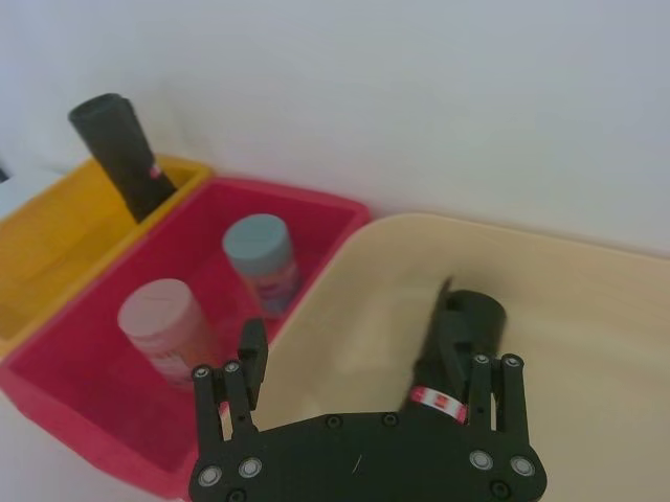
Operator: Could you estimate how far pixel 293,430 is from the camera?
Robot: Approx. 11.1 cm.
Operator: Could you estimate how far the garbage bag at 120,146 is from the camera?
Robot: Approx. 35.2 cm.
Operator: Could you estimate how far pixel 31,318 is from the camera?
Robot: Approx. 39.9 cm.
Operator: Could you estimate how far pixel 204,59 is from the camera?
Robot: Approx. 33.8 cm.
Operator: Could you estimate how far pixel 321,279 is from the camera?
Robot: Approx. 28.1 cm.
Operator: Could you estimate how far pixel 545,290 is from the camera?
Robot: Approx. 29.4 cm.
